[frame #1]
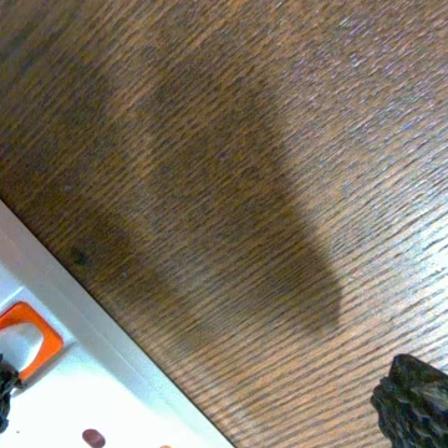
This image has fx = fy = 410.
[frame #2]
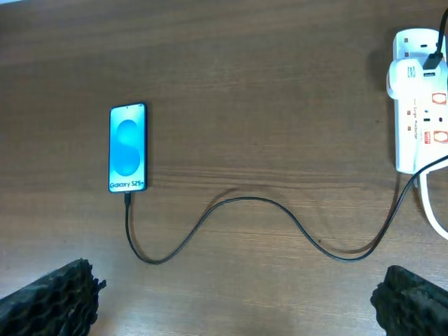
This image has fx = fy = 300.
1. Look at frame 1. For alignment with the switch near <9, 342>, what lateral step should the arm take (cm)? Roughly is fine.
Left 4cm.
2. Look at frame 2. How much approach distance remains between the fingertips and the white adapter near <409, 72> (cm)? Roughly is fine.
Approx. 34cm.
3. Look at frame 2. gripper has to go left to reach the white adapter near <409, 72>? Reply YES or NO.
NO.
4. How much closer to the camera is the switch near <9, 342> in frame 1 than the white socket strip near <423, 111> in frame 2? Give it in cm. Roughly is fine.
32cm.
